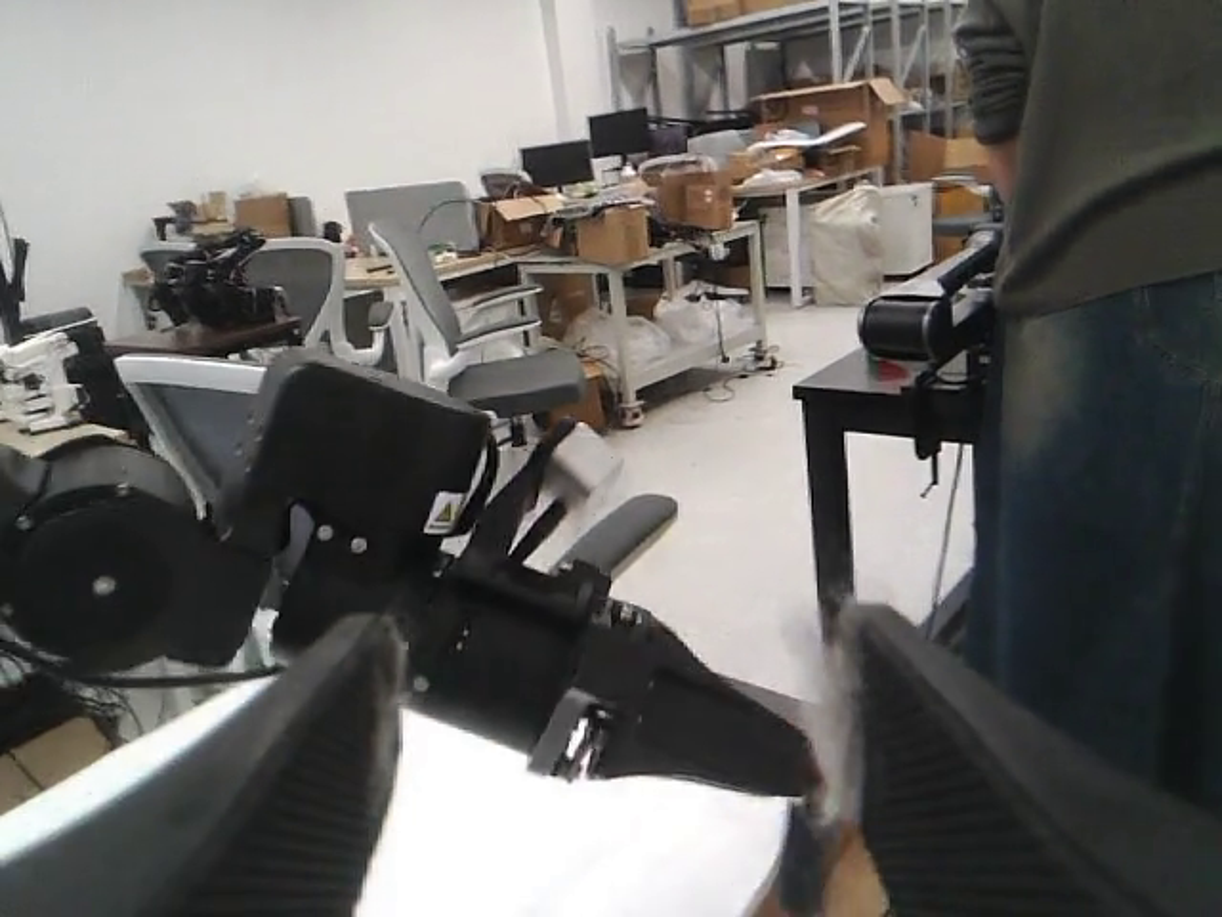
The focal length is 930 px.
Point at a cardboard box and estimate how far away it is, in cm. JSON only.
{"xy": [613, 237], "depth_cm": 361.0}
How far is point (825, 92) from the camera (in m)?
5.280
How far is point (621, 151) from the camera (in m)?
5.660
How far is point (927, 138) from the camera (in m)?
5.169
